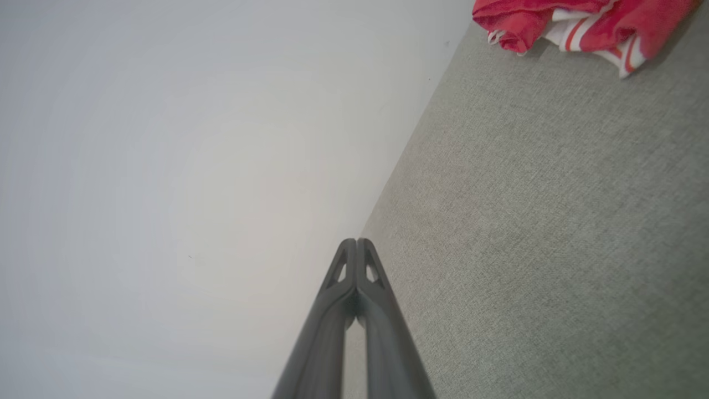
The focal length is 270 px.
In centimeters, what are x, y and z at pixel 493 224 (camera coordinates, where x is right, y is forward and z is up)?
(9.4, 18.2, -1.7)

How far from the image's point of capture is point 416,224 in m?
0.275

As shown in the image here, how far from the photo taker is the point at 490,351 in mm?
160

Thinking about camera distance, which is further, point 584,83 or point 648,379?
point 584,83

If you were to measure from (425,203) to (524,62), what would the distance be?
14.0 centimetres

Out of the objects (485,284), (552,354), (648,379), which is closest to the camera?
(648,379)

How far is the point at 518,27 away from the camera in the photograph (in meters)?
0.175

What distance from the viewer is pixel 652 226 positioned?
0.105m

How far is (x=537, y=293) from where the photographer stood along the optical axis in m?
0.143

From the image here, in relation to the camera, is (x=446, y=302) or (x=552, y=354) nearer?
(x=552, y=354)

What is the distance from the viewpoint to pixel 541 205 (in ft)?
0.503

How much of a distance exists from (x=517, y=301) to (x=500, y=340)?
25 millimetres

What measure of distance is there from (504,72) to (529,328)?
0.187 meters

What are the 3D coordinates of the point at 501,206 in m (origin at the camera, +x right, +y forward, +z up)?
(0.099, 0.180, -0.005)

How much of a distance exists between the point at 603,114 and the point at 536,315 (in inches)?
4.31

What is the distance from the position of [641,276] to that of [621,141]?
63 mm

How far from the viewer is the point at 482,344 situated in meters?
0.167

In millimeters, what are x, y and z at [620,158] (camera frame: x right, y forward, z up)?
(125, 123, 19)

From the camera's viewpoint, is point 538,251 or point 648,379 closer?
point 648,379

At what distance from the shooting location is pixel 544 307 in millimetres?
138

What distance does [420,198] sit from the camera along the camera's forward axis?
0.283 meters

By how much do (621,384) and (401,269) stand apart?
185mm

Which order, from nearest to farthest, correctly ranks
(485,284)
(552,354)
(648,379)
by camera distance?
(648,379), (552,354), (485,284)
